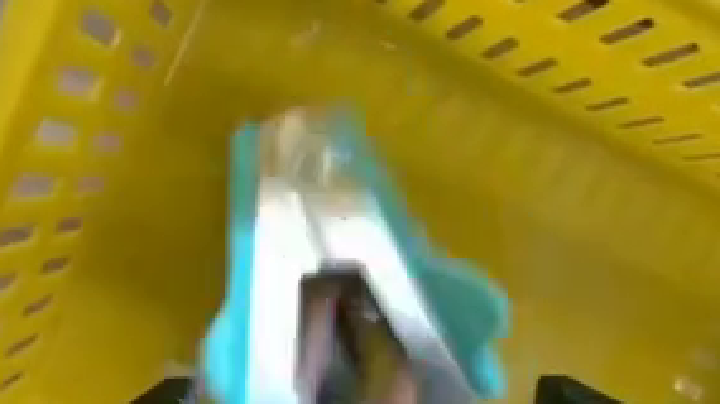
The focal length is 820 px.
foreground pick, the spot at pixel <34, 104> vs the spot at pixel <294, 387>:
The spot at pixel <34, 104>.
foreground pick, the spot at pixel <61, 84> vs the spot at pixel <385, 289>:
The spot at pixel <61, 84>.
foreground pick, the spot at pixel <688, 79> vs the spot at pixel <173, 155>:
The spot at pixel <688, 79>.
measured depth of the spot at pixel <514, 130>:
6.0 inches.
